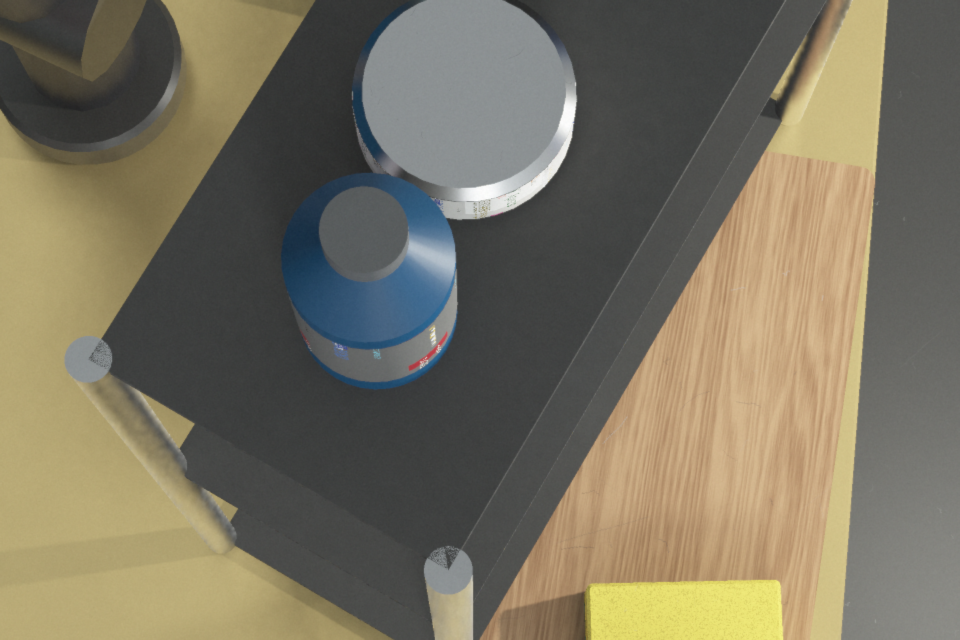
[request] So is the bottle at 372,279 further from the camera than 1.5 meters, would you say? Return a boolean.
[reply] False
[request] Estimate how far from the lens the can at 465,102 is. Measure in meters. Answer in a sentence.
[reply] The camera sees the can at 465,102 at a depth of 0.95 meters.
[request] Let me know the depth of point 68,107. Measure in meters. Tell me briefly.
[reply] Point 68,107 sits 1.49 meters from the camera.
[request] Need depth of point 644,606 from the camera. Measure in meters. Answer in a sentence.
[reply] The estimated depth of point 644,606 from the camera is 1.43 meters.
